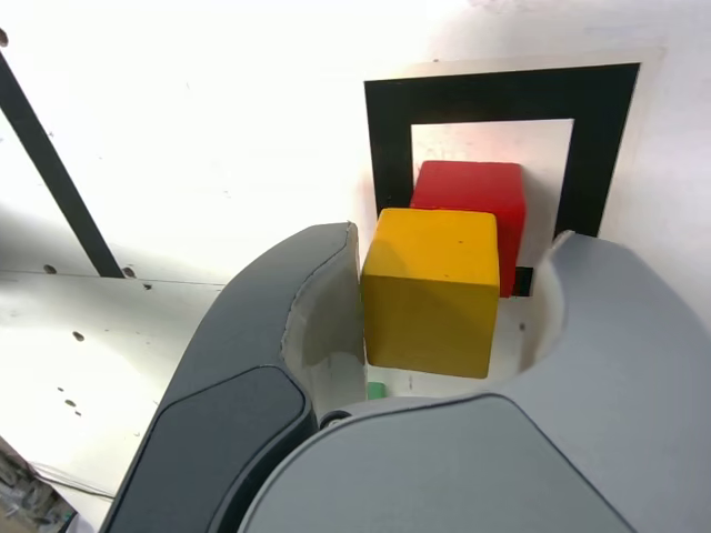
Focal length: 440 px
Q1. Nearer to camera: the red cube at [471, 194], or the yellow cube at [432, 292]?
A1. yellow cube

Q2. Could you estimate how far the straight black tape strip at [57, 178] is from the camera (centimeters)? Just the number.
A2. 23.9

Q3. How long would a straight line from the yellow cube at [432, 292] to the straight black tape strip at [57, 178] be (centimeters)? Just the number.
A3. 23.0

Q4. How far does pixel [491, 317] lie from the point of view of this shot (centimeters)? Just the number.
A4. 11.3

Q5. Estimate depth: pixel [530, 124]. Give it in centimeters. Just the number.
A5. 16.7

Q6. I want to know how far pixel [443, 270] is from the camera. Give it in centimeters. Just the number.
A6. 11.6

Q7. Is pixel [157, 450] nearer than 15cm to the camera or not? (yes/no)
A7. yes

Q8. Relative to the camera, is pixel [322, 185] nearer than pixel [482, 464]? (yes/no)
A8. no

